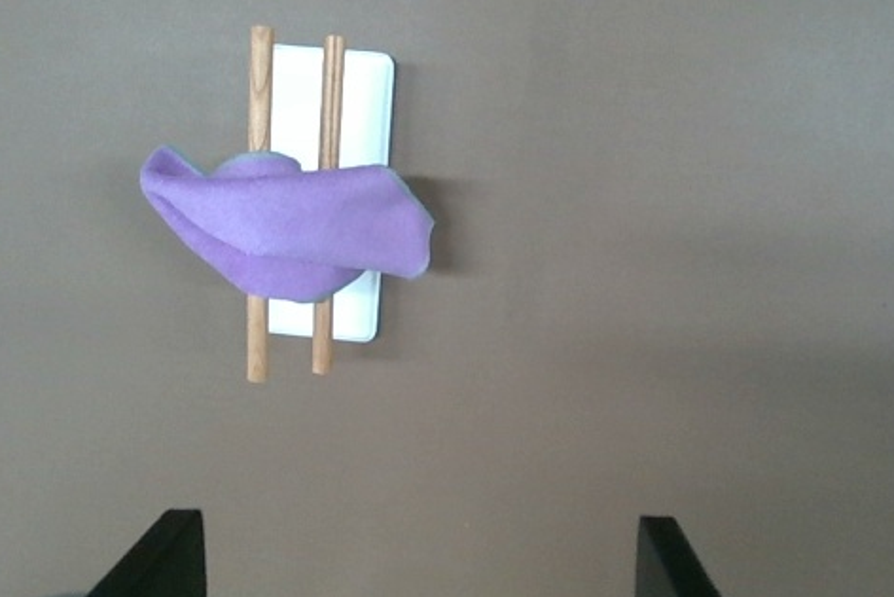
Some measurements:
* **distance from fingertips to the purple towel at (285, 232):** 0.350 meters.
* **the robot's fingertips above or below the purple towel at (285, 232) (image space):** Below.
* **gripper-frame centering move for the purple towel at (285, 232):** 0.112 meters to the left, 0.065 meters up.
